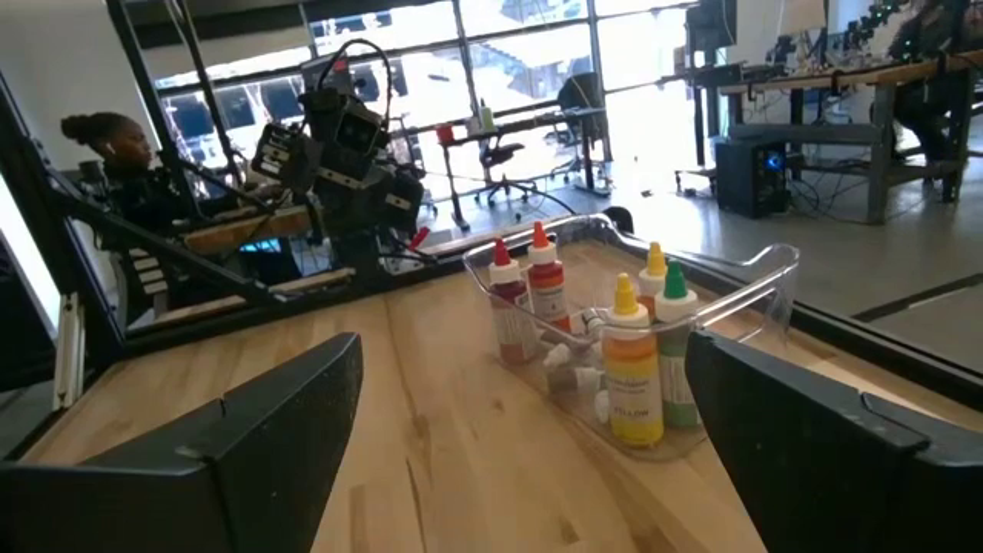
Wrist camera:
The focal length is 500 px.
**Question:** Do you know how far the fingertips are from the green cap located at (x=678, y=291) in centimeters? Number only.
**Answer:** 25.3

**Question:** Find the distance between the red-labelled bottle located at (x=513, y=323) and the camera. Measure in centimeters. Number only.
**Answer:** 47.8

